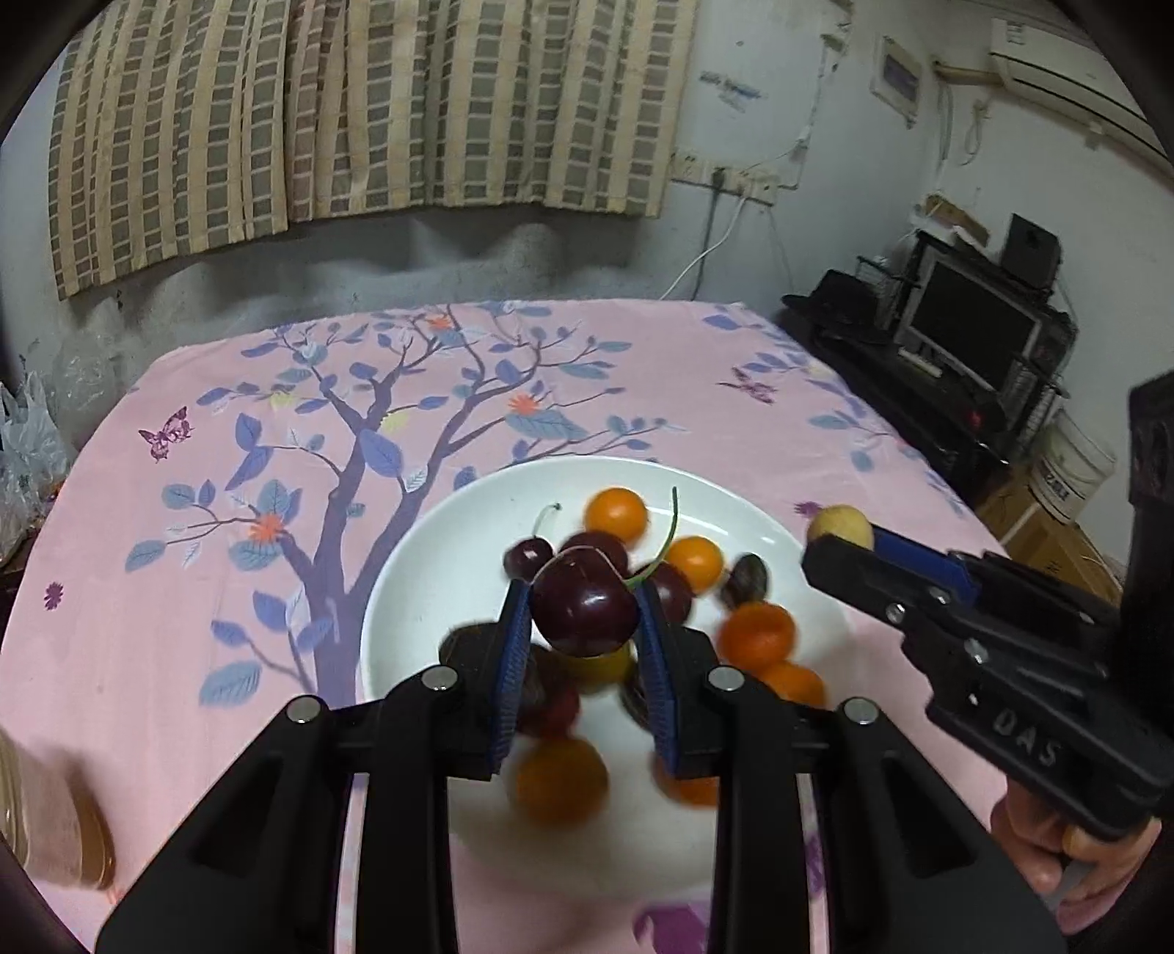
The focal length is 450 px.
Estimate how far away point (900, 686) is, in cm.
21.5
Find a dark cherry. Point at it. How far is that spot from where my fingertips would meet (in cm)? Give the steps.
Where the fingertips would meet: at (579, 600), depth ≈ 13.1 cm
Dark cherry: at (585, 613), depth ≈ 10.5 cm
Forward = object depth - fingertip depth = 10.5 - 13.1 = -2.6 cm
Right of the fingertips ≈ 0.2 cm
Down from the fingertips ≈ -0.3 cm
Straight-line distance = √(forward² + right² + down²) = √((-2.6)² + 0.2² + (-0.3)²) = 2.6 cm
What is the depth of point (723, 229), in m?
1.009
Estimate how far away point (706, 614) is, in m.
0.247
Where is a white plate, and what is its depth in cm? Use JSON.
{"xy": [441, 544], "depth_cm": 23.9}
